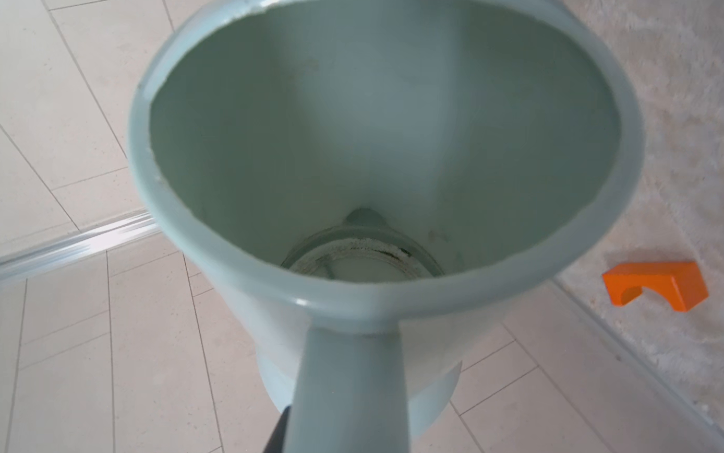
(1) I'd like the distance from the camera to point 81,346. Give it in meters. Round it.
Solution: 0.46
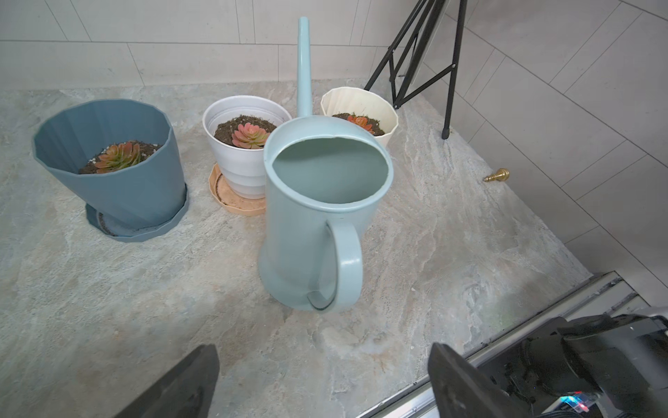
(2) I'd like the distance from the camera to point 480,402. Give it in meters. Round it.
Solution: 0.07
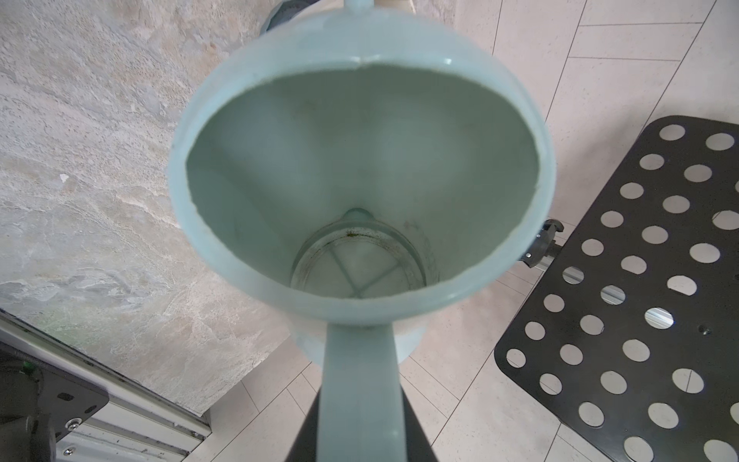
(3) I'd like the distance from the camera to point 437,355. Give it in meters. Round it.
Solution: 0.53
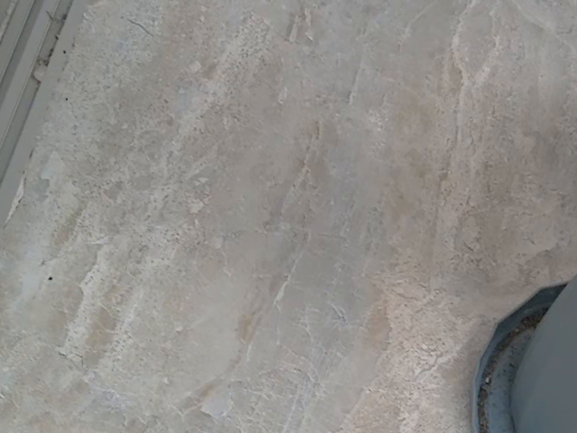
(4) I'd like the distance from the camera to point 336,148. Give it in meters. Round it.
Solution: 0.36
